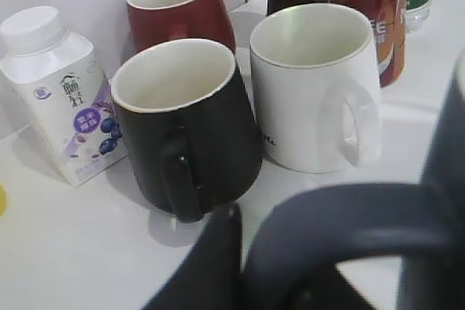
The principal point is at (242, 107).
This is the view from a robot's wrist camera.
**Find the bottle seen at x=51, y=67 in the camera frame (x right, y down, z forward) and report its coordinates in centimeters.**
[-12.8, -2.7, 34.1]

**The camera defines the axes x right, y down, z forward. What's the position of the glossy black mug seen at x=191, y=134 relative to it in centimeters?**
[-3.0, 1.6, 30.0]

